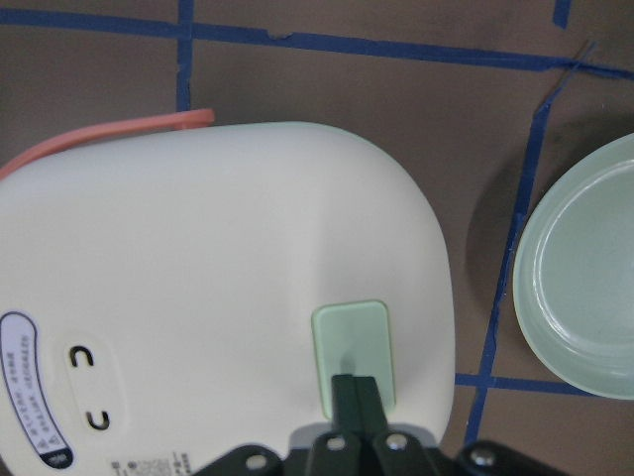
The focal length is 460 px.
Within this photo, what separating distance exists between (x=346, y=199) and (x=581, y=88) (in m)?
0.242

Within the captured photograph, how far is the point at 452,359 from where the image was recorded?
172 millimetres

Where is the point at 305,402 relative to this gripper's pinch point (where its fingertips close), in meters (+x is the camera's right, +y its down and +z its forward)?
(-0.017, -0.001, 0.002)

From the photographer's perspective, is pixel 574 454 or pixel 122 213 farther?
pixel 574 454

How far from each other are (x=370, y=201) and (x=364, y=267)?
0.072 ft

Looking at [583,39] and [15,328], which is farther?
[583,39]

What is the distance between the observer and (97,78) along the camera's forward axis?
312 mm

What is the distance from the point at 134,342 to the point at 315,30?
9.07 inches

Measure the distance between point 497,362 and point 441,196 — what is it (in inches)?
5.54

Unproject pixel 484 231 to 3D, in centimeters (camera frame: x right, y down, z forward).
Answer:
(11.7, -0.2, 33.1)

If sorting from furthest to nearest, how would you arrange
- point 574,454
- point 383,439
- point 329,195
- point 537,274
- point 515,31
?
1. point 574,454
2. point 537,274
3. point 515,31
4. point 329,195
5. point 383,439

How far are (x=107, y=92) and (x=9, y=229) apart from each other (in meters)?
0.195

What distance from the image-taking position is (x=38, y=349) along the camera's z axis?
0.512 ft

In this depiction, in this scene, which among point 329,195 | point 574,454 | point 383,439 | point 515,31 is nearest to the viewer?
point 383,439

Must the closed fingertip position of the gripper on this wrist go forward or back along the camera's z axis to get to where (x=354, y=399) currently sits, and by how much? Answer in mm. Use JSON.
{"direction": "back", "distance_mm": 19}

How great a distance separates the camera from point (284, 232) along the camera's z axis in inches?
5.92

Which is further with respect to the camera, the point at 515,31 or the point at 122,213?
the point at 515,31

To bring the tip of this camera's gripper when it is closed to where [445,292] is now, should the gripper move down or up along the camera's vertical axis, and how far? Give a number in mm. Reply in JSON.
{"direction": "up", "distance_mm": 39}

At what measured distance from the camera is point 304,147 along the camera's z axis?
0.500 feet

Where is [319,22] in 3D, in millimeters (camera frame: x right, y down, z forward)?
(-2, -139, 298)

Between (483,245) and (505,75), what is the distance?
0.117 m

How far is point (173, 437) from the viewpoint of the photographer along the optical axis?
0.539 ft

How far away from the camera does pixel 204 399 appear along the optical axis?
0.162m

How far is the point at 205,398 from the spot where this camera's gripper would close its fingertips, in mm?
52

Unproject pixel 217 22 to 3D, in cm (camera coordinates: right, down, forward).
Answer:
(-6.9, -14.0, 30.1)

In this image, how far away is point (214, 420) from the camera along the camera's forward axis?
0.536 feet

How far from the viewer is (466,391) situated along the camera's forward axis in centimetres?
36.5
